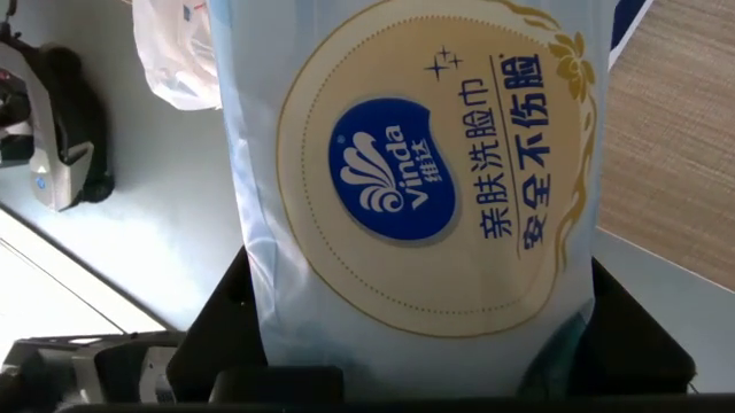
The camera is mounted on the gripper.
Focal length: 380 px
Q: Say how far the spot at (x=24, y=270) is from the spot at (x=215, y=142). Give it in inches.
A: 63.2 inches
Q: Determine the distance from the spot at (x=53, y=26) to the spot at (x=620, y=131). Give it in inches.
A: 67.9 inches
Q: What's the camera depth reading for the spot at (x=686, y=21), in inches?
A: 9.3 inches
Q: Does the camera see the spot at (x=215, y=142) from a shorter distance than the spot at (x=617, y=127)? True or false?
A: false
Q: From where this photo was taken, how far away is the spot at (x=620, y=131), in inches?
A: 10.4 inches
